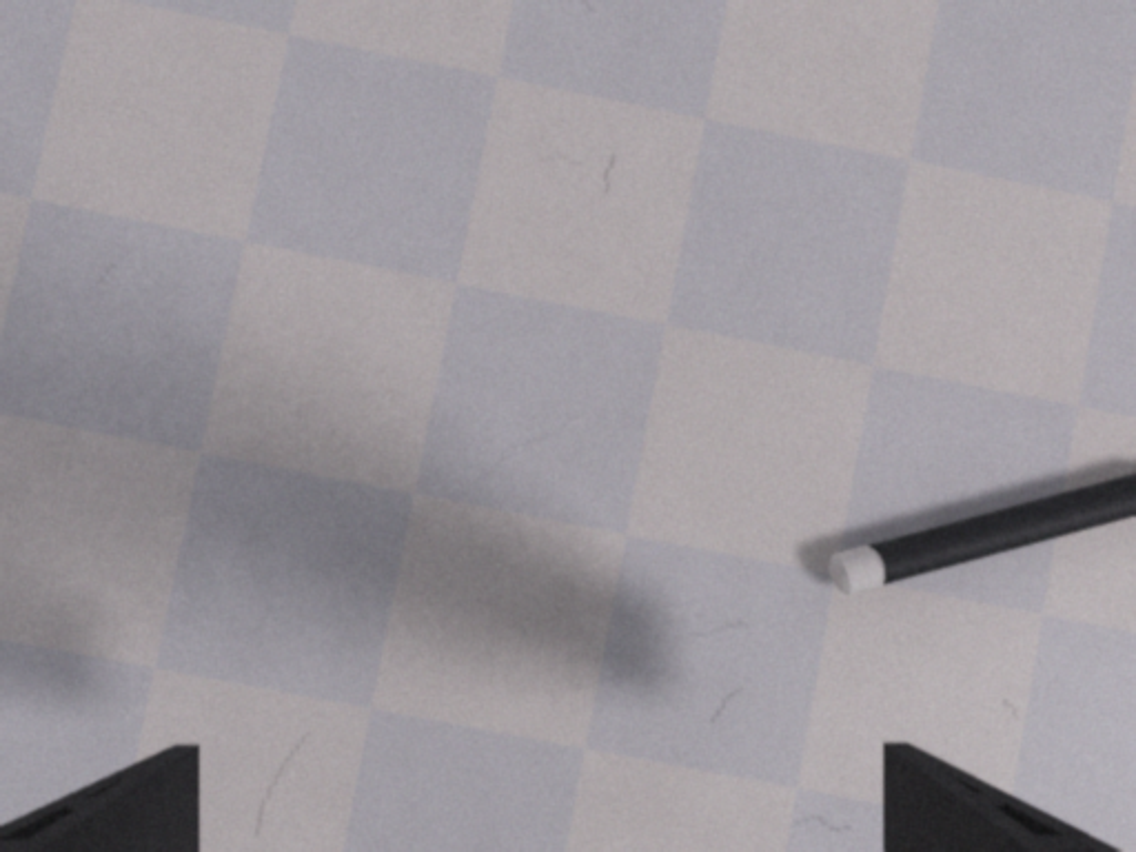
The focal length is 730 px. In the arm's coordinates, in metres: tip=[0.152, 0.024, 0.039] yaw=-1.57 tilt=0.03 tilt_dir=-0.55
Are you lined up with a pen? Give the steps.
Pen: pixel (984, 535)
Spot straight below the gripper: (544, 716)
Error right in the image ≈ 0.087 m
Error up in the image ≈ 0.039 m
Image right, in the arm's axes = (cos(yaw), sin(yaw)) = (cos(-1.57), sin(-1.57)) = (0.001, -1.000)
Image up, in the arm's axes = (-sin(yaw), cos(yaw)) = (1.000, 0.001)
Move = error right · image right + error up · image up = 0.087 · (0.001, -1.000) + 0.039 · (1.000, 0.001) = (0.039, -0.087) m
New position = tip + move = (0.152, 0.024) + (0.039, -0.087) = (0.191, -0.063) m
Distance to move = √(0.039² + (-0.087)²) = 0.095 m
Lined up (within 0.02 m)? 0.095 ≥ 0.02, so no
